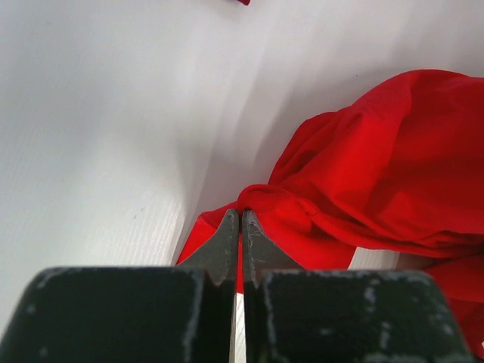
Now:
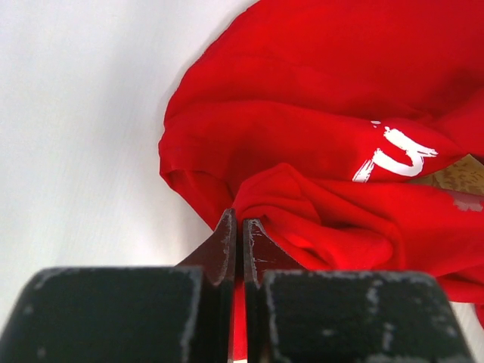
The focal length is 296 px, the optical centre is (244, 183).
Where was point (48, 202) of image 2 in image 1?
out of view
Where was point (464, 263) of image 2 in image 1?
hidden
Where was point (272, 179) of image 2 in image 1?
moved
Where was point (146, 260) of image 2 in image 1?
hidden
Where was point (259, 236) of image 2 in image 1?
on the gripper
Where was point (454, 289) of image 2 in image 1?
hidden
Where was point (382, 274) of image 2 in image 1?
on the gripper
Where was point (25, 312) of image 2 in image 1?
on the gripper
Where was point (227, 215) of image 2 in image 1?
on the gripper
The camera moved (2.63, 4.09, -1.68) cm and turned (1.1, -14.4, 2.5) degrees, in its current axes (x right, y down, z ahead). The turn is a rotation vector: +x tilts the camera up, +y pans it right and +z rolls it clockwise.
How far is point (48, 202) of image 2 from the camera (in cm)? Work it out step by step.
Match in image 1: out of view, so can't triangulate
Depth: about 27.2 cm
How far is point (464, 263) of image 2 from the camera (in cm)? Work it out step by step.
Match in image 1: hidden, so can't triangulate
Depth: about 20.9 cm
